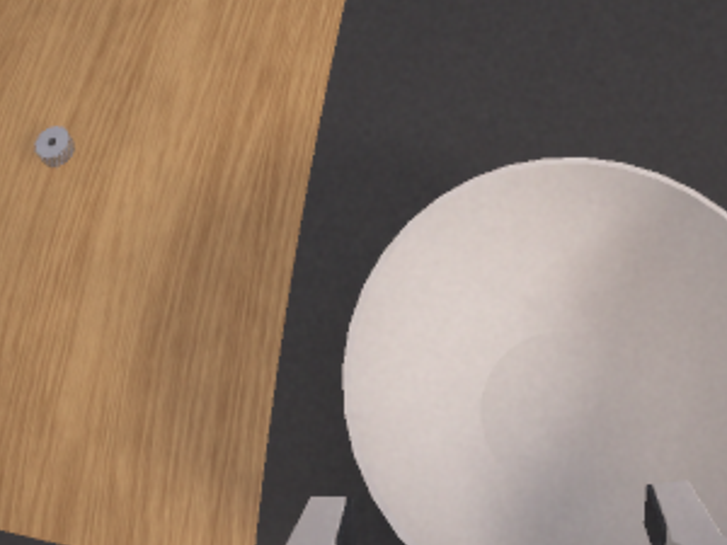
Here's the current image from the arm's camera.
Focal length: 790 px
the bowl @ (577, 386) z distance from camera: 35.9 cm
the gear @ (54, 146) z distance from camera: 41.7 cm
the spot at (517, 320) z distance from camera: 37.1 cm
the spot at (696, 20) z distance from camera: 44.8 cm
the spot at (696, 279) z distance from camera: 34.5 cm
the spot at (684, 245) z distance from camera: 34.3 cm
distance from camera to the spot at (304, 156): 41.8 cm
